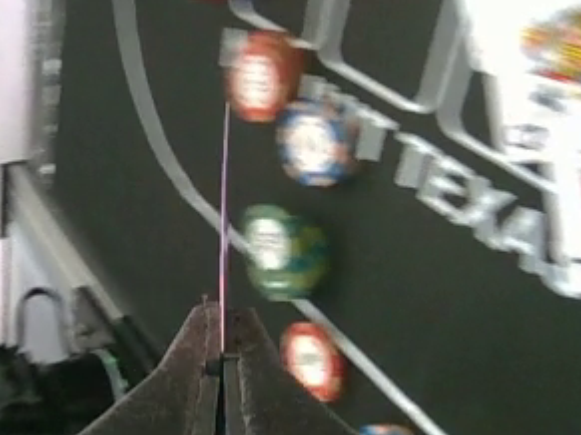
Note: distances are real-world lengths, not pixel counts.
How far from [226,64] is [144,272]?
195 millimetres

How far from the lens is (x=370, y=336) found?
1.230 feet

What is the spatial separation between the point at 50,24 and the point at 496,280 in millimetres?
483

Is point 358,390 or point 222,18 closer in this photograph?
point 358,390

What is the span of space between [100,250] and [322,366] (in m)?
0.30

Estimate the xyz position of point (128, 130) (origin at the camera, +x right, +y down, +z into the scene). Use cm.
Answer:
(-11.7, -6.2, 55.7)

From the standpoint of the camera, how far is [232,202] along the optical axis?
457 mm

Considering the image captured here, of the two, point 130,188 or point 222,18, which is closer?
point 222,18

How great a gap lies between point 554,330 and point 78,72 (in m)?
0.45

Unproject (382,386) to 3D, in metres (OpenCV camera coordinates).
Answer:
(0.043, 0.080, 0.373)

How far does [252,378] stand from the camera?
10.4cm

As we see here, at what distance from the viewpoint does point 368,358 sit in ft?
1.24

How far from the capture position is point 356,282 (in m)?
0.38

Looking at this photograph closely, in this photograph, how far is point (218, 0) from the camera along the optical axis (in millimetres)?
439

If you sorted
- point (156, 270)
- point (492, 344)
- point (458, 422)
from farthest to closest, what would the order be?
point (156, 270), point (458, 422), point (492, 344)

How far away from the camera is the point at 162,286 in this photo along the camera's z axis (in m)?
0.55

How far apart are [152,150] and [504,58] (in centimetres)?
29.7

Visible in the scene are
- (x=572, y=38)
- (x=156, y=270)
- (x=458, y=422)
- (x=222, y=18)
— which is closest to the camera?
(x=572, y=38)

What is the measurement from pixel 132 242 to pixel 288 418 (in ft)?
1.66

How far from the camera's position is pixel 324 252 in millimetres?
391

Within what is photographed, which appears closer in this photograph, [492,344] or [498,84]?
[498,84]

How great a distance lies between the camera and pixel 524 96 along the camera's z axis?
0.29 meters

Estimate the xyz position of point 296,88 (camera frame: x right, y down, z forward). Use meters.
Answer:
(0.002, -0.063, 0.384)
